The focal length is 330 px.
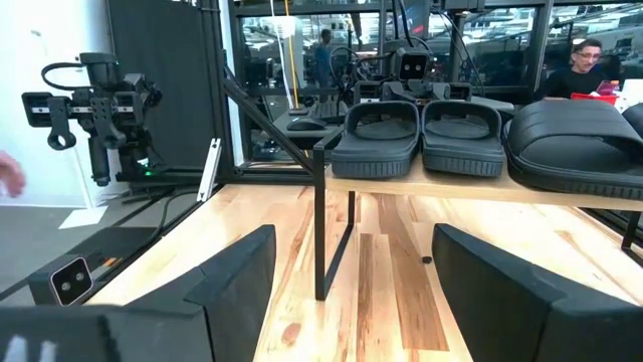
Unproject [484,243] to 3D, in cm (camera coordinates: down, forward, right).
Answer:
(1.7, 8.9, 4.3)

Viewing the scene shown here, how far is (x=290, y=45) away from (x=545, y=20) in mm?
2486

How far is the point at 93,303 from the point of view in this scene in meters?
0.37

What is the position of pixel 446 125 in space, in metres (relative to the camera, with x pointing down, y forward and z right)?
(-0.064, 0.372, 0.135)

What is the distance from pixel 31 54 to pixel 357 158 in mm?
2741

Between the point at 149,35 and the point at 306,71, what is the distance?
1514 millimetres

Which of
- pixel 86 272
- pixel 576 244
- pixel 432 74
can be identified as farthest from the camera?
pixel 432 74

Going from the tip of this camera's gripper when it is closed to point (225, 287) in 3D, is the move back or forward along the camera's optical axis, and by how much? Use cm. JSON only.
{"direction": "back", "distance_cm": 4.3}

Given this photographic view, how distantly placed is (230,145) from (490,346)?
0.72 m

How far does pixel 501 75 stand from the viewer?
3282 millimetres

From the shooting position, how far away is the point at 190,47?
3.02 metres

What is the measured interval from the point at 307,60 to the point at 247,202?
10.307ft

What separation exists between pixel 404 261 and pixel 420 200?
0.23 metres

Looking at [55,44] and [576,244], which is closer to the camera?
[576,244]

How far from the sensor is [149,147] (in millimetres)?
815

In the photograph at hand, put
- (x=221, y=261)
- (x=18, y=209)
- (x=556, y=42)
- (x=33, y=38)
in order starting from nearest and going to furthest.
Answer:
(x=221, y=261) → (x=33, y=38) → (x=18, y=209) → (x=556, y=42)

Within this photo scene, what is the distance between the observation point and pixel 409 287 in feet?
1.29

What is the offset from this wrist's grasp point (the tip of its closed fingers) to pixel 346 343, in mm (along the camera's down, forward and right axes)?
(138, 205, 7)

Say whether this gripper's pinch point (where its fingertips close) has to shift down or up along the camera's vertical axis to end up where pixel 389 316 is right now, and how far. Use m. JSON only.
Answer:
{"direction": "down", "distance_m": 0.126}

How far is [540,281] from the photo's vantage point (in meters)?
0.07

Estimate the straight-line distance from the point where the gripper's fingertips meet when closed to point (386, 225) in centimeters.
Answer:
45.2

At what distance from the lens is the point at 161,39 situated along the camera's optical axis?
9.396 ft

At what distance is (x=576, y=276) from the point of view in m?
0.41

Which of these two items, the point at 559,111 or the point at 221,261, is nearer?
the point at 221,261

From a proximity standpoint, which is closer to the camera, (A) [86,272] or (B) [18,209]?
(A) [86,272]

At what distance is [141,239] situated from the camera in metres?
0.51

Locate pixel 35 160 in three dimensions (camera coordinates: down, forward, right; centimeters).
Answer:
(-16.2, 247.1, -224.5)
